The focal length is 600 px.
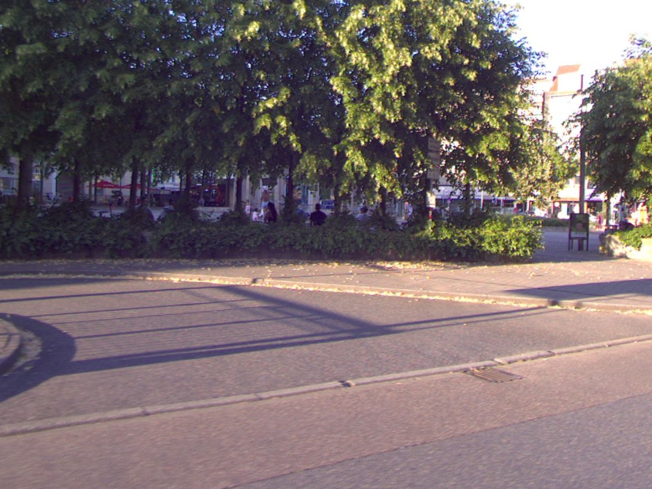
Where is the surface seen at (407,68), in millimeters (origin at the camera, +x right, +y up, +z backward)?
(1897, 3978, -13972)

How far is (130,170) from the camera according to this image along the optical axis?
46.9 feet

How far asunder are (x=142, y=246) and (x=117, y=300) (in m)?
5.18

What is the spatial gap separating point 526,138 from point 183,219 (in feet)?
31.6

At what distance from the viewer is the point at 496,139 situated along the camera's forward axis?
1467 cm

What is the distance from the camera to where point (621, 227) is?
63.4 ft

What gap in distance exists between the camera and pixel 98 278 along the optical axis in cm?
1024

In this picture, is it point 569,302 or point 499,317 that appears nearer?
point 499,317

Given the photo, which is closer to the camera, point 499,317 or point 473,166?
point 499,317

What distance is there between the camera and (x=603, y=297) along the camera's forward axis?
10348 millimetres

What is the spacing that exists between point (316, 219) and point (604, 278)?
26.8ft

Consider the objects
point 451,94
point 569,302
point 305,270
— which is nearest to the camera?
point 569,302

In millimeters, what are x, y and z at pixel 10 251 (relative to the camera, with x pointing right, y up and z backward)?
(-6954, -156, -12802)

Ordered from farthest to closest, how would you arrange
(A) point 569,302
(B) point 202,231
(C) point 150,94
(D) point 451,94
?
(D) point 451,94 > (B) point 202,231 > (C) point 150,94 > (A) point 569,302

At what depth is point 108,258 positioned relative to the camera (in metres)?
12.3

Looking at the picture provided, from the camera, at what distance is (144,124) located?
15716mm

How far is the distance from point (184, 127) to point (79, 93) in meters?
2.33

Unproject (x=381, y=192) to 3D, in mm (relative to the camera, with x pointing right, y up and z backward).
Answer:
(1428, 1325, -15618)

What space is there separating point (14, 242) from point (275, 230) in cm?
577

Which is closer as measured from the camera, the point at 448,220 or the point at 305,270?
the point at 305,270

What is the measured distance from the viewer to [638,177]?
1866 centimetres

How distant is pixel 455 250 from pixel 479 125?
3203mm

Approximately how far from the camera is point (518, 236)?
16161 millimetres
